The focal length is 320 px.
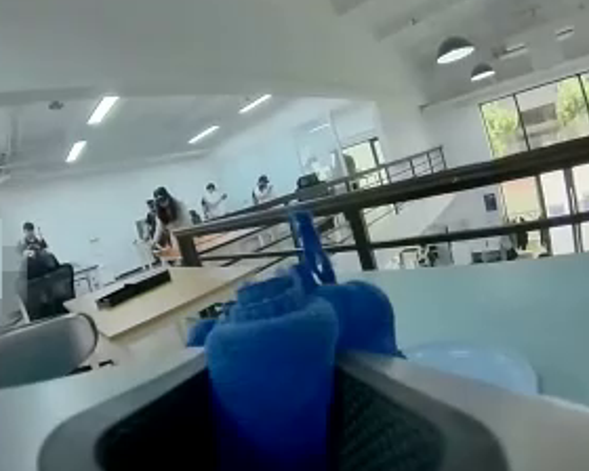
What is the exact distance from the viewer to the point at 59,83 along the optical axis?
5.324 ft

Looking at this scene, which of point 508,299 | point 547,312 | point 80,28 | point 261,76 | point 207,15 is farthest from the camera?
point 261,76

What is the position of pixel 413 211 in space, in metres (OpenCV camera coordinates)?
(2.160, -0.406, 5.551)

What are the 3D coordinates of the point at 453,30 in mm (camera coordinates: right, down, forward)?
(3206, -3902, 5048)

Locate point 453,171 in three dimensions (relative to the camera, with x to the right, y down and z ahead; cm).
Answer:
(56.0, -21.3, 103.2)

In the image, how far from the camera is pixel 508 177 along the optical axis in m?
0.922

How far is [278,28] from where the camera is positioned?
3.443 metres

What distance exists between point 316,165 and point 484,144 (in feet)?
12.471

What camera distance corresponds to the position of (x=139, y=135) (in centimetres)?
580.4

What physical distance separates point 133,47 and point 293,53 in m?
2.195

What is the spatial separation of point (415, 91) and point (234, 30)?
16.193 feet

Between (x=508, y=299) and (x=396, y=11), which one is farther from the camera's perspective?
(x=396, y=11)

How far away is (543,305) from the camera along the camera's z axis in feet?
1.873

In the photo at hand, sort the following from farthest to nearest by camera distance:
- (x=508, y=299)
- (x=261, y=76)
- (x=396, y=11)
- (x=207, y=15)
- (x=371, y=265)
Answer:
(x=396, y=11)
(x=261, y=76)
(x=207, y=15)
(x=371, y=265)
(x=508, y=299)

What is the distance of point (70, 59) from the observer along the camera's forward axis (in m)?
1.668

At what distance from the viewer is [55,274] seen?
225.3 centimetres

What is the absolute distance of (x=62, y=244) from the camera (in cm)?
514.9

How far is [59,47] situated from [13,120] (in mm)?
3525

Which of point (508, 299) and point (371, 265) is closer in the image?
point (508, 299)

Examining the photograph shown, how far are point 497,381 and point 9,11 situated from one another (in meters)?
2.948

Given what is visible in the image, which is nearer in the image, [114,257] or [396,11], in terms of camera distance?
[396,11]

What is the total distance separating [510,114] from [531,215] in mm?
2334

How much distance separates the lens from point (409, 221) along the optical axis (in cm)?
542.3
